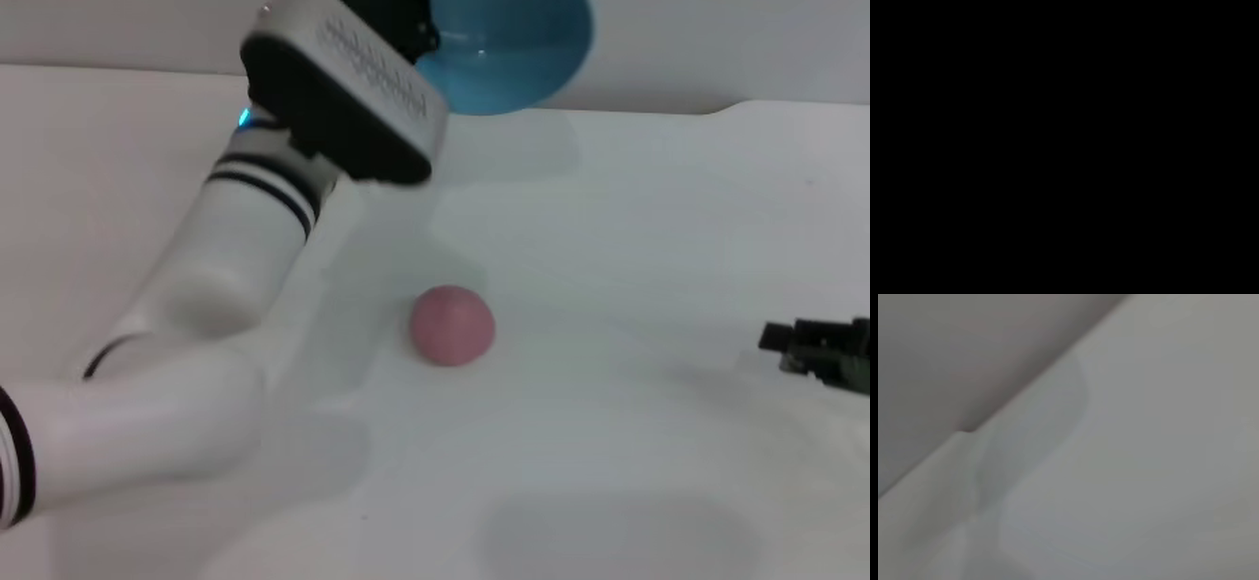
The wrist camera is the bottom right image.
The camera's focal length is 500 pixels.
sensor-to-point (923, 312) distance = 476 mm
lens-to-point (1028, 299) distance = 485 mm
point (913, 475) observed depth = 695 mm
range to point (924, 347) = 510 mm
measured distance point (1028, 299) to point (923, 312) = 99 mm
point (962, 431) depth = 626 mm
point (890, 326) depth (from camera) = 483 mm
